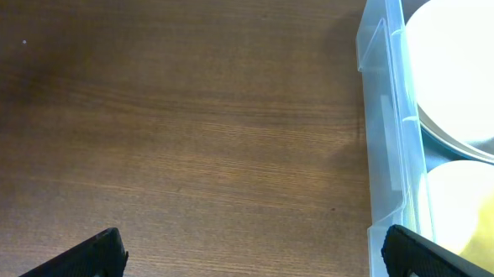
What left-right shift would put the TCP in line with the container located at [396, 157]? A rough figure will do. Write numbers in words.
Right by eleven centimetres.
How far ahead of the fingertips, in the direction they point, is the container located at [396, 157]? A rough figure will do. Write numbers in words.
Eleven centimetres.
